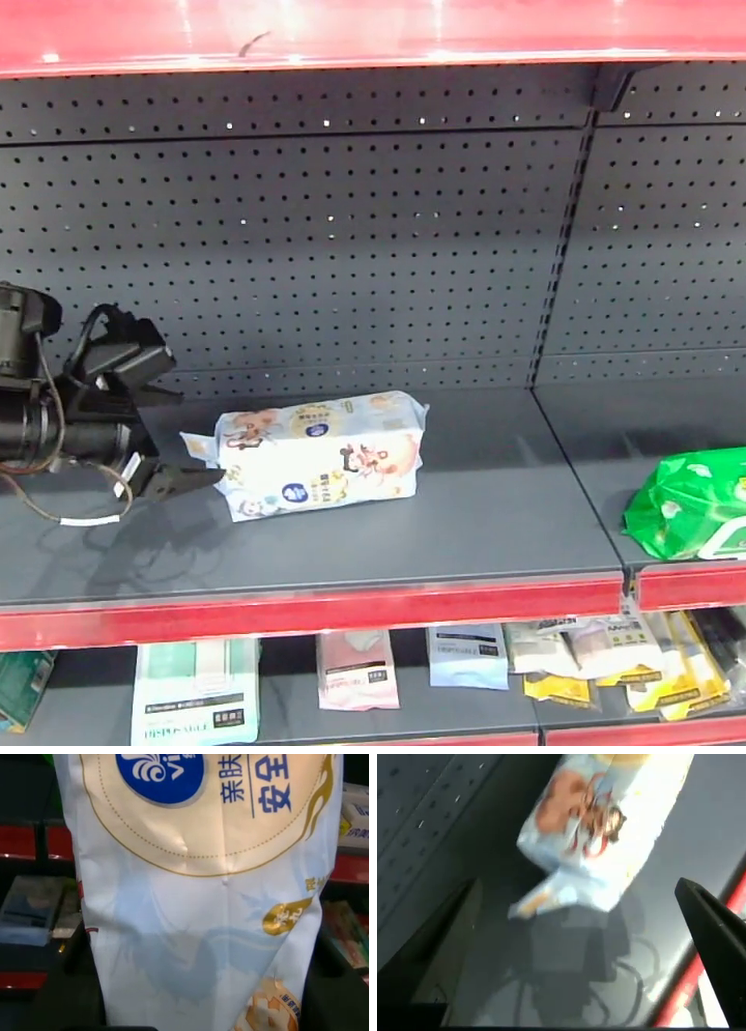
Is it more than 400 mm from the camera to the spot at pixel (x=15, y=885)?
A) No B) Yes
B
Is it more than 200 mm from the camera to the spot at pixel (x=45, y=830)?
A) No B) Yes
B
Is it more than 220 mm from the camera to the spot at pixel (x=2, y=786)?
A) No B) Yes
B
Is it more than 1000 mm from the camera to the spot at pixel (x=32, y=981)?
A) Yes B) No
B
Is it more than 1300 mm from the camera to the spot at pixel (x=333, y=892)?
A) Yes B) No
B
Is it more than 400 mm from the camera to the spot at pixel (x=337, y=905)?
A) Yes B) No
A
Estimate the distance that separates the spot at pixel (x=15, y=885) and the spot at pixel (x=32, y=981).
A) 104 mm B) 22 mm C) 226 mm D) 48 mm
C
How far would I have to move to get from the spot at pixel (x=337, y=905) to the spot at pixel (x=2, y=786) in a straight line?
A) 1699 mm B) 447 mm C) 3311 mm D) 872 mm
D
